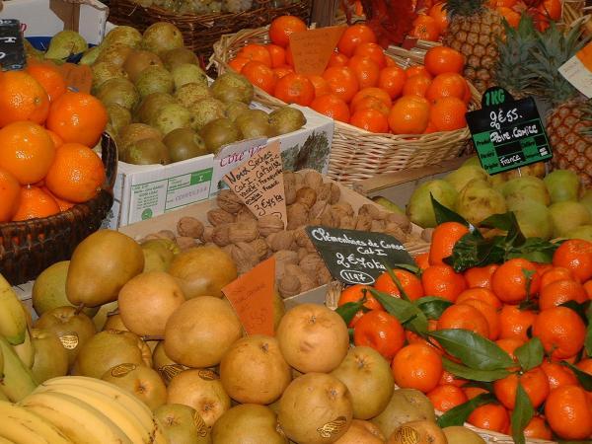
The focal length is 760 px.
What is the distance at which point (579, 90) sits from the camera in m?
3.05

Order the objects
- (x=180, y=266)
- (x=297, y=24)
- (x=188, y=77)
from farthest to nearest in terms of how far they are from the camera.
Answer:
(x=297, y=24) > (x=188, y=77) > (x=180, y=266)

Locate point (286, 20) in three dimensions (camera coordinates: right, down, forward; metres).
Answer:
(-0.04, -0.92, 3.49)

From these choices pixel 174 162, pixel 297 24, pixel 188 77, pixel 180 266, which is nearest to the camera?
pixel 180 266

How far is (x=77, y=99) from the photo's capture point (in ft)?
7.00

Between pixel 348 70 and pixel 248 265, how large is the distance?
135 centimetres

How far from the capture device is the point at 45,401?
102 cm

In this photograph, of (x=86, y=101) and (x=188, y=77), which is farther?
(x=188, y=77)

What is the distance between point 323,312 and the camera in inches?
66.0

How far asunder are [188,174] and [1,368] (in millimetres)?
1360

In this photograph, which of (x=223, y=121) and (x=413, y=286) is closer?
(x=413, y=286)

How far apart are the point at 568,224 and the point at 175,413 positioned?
65.1 inches

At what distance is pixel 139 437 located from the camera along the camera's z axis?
1.05 m

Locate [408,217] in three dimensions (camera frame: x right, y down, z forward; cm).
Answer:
(42, -2, 287)

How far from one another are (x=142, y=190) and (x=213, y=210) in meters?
0.25

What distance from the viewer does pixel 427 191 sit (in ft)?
9.15

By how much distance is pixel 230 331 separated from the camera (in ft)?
5.58

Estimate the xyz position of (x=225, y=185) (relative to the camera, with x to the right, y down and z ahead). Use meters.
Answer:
(-0.24, -0.12, 2.56)

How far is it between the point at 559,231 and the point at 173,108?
55.1 inches

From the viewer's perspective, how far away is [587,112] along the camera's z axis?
10.0 feet

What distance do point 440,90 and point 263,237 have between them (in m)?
1.21

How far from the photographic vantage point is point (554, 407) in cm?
173

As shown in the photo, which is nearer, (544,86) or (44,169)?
(44,169)
